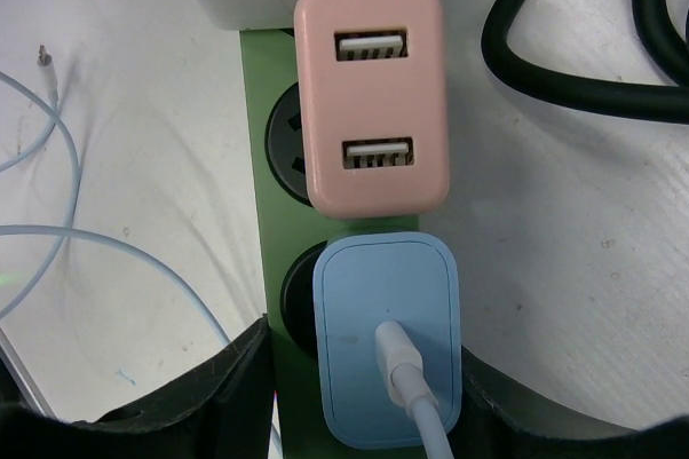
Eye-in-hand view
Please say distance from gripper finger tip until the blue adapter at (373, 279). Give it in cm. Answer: 5.4
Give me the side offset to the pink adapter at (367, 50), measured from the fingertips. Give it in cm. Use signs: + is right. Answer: +0.4
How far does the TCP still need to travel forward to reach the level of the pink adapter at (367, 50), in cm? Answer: 0.9
